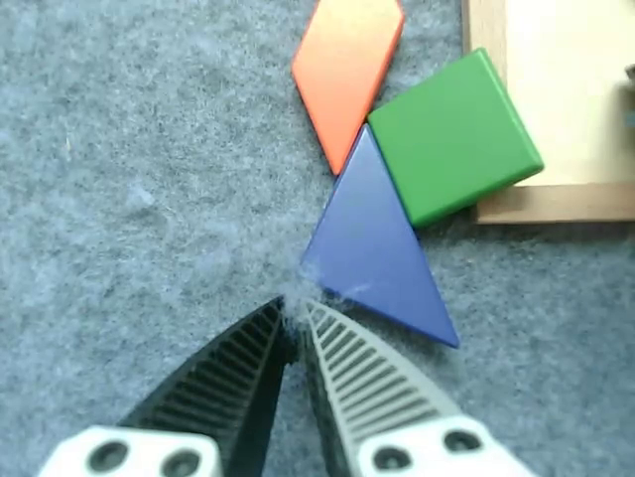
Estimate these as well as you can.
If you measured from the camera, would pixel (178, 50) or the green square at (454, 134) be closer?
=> the green square at (454, 134)
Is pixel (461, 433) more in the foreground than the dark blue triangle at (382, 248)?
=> yes
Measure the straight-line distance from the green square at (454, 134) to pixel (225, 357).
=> 79 millimeters
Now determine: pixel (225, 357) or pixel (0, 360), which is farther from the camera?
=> pixel (0, 360)
